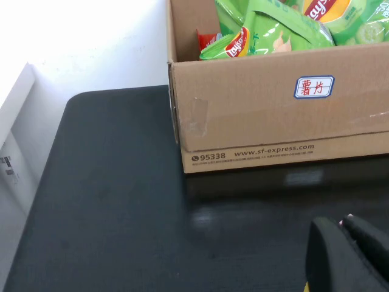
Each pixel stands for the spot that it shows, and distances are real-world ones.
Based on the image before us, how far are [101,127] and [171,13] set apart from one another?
195mm

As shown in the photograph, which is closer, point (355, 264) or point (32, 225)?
point (355, 264)

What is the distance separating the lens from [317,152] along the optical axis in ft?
1.494

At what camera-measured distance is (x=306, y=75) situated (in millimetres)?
373

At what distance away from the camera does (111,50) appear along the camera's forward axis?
0.601m

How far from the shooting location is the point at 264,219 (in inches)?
15.89

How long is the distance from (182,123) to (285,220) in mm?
154

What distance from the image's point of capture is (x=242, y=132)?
41.8 centimetres

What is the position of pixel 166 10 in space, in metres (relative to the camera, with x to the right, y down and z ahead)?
(-0.032, -0.175, 0.461)

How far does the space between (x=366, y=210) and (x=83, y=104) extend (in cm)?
44.7

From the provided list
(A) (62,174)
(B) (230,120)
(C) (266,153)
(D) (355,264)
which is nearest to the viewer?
(D) (355,264)

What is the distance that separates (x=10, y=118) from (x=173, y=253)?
0.362 meters

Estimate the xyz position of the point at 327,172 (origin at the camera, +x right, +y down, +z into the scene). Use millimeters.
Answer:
(165, 27, 452)

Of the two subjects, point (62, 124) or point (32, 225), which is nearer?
point (32, 225)

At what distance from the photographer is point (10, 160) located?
616 mm

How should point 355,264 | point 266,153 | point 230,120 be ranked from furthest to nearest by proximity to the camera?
1. point 266,153
2. point 230,120
3. point 355,264

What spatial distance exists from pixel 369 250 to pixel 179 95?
0.301m

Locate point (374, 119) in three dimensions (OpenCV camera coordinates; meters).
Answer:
(0.208, -0.036, 0.424)

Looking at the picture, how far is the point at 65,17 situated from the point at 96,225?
334mm

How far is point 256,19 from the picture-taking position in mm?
370

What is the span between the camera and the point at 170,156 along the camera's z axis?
0.495m

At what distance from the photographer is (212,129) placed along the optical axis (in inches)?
16.16

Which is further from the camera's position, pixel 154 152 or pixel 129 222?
pixel 154 152
